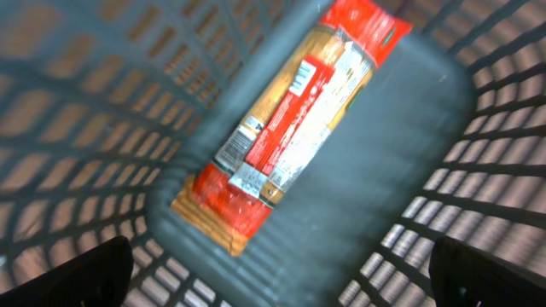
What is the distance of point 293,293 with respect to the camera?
30.1 cm

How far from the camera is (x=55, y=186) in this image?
0.19m

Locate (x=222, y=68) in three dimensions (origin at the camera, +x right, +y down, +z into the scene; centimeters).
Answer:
(-5.0, -8.3, 26.8)

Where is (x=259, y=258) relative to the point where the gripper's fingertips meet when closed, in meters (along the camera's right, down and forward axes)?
(-0.014, 0.081, 0.209)

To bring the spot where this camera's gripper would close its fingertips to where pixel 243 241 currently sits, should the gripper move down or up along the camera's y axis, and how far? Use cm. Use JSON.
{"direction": "down", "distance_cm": 5.5}

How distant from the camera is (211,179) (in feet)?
0.94

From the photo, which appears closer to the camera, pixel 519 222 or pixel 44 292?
pixel 44 292

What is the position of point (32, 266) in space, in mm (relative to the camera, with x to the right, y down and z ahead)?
(-161, 75, 184)

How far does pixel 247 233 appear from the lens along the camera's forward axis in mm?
282

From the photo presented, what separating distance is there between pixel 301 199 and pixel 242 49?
170 millimetres

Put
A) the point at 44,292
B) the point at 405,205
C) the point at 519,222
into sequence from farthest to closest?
the point at 405,205 > the point at 519,222 > the point at 44,292

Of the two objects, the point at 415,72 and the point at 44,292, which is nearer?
the point at 44,292

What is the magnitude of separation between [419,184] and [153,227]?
0.29 m

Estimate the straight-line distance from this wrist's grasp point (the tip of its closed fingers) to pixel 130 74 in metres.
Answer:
0.15

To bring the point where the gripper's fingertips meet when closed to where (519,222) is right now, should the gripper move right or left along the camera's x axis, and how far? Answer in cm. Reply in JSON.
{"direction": "right", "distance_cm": 17.2}

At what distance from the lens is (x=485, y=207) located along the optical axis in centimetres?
22.0

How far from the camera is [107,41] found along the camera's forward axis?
0.15 meters

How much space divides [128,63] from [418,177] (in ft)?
0.96

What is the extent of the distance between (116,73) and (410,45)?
11.63 inches

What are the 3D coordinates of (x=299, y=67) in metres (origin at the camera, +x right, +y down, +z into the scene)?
(0.026, -0.090, 0.288)

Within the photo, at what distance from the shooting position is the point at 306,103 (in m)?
0.28

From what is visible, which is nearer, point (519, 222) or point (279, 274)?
point (519, 222)

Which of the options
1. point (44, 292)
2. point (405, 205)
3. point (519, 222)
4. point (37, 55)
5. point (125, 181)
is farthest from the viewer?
point (405, 205)

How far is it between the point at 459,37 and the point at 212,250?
1.105 feet

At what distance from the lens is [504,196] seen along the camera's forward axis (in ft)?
0.69

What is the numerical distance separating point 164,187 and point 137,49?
0.552 feet

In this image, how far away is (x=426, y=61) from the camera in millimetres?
308
